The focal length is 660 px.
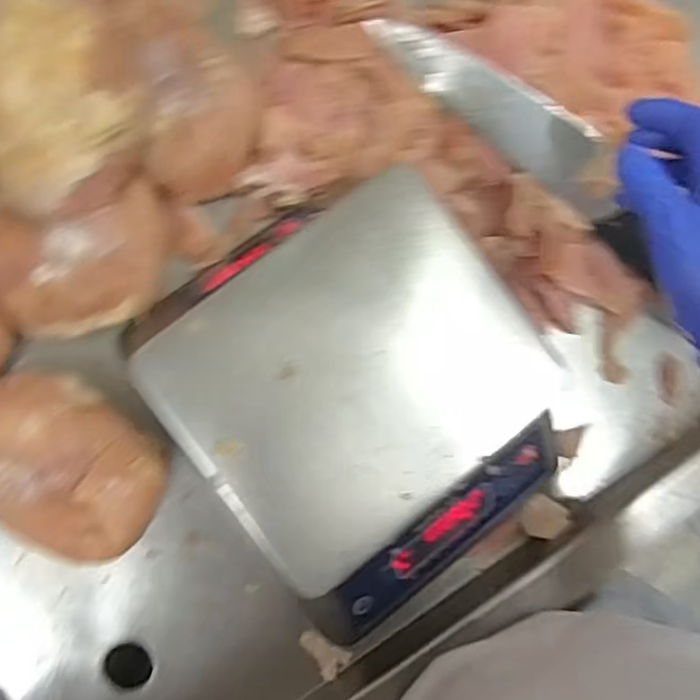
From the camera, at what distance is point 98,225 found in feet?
1.390

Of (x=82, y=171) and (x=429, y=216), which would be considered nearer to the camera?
(x=82, y=171)

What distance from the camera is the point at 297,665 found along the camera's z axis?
1.611 feet

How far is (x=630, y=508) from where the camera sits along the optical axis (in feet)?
1.762

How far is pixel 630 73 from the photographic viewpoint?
556mm

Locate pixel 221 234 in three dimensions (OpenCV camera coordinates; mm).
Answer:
(-103, -89, 499)

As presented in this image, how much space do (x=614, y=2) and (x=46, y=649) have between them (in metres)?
0.826

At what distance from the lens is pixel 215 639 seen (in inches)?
19.07

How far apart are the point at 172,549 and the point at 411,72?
1.354 ft

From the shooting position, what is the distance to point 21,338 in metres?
0.439

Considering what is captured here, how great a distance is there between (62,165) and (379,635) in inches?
15.74

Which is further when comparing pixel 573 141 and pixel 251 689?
pixel 573 141

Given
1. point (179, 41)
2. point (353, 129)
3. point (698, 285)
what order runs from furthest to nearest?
point (353, 129), point (179, 41), point (698, 285)

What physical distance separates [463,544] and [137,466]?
0.244 meters

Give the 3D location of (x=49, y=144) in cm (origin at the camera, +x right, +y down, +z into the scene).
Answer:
(-17.3, -11.7, 35.4)

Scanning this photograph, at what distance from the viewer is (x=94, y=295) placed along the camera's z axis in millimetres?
424

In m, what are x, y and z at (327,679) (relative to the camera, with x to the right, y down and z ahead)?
(-0.022, 0.246, 0.492)

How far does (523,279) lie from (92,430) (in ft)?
1.158

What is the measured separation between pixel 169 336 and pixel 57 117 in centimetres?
13.9

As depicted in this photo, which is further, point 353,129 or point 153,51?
point 353,129

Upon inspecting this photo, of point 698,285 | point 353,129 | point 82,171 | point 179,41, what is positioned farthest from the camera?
point 353,129

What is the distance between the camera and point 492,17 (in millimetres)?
554

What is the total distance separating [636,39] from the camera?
0.558 meters
